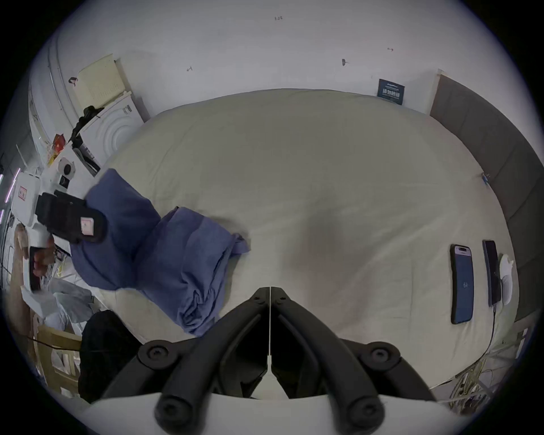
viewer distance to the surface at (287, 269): 21 centimeters.
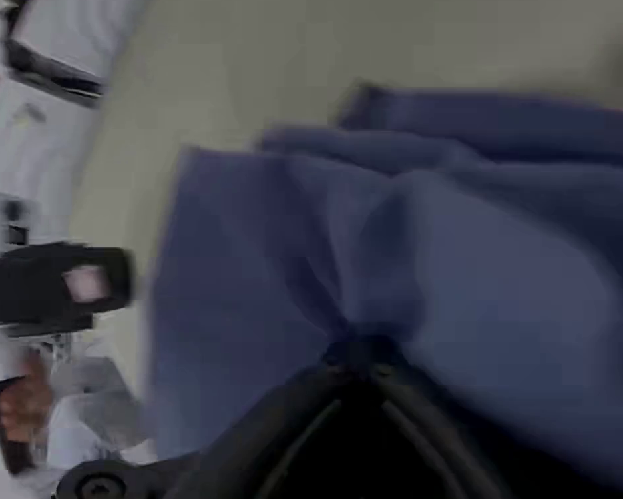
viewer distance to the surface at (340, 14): 17 centimeters.
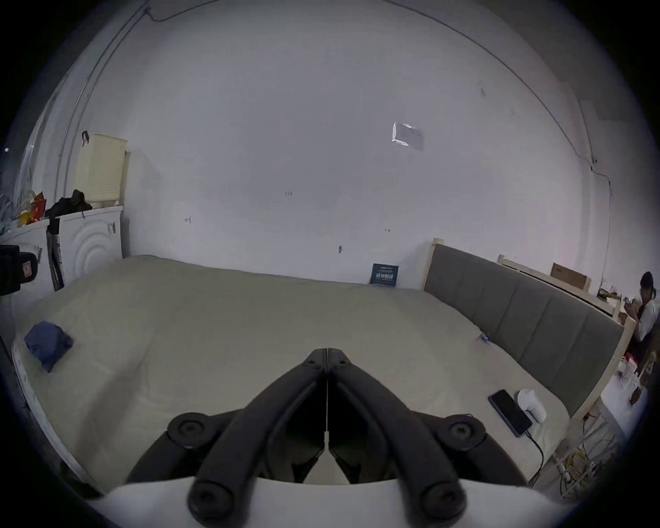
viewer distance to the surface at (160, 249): 101 centimeters.
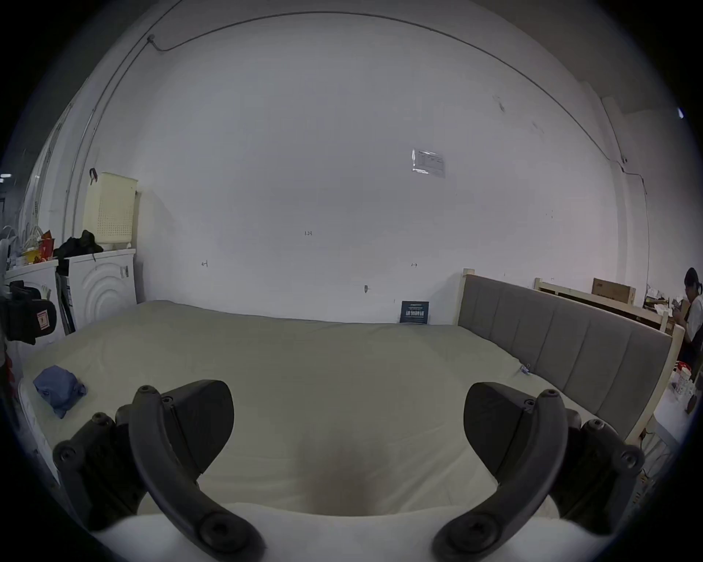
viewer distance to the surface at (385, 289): 117 centimeters.
